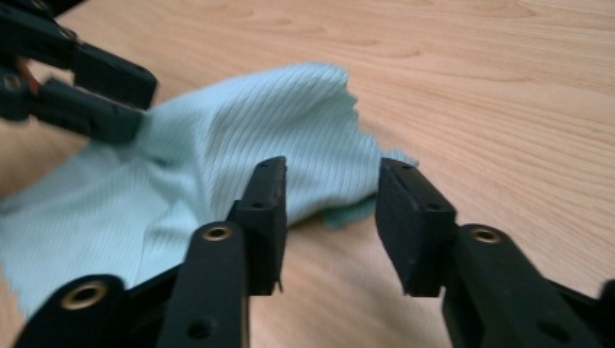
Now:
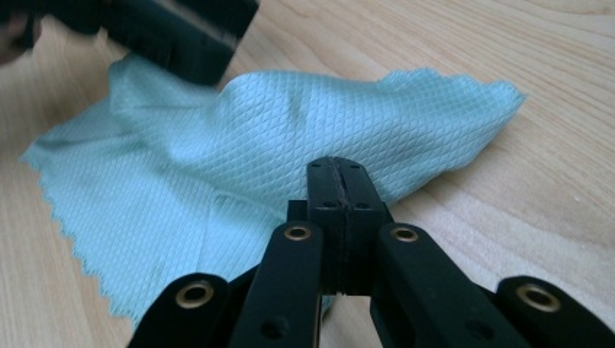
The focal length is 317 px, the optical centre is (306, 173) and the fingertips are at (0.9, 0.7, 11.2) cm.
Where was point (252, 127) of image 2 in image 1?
[170, 172]
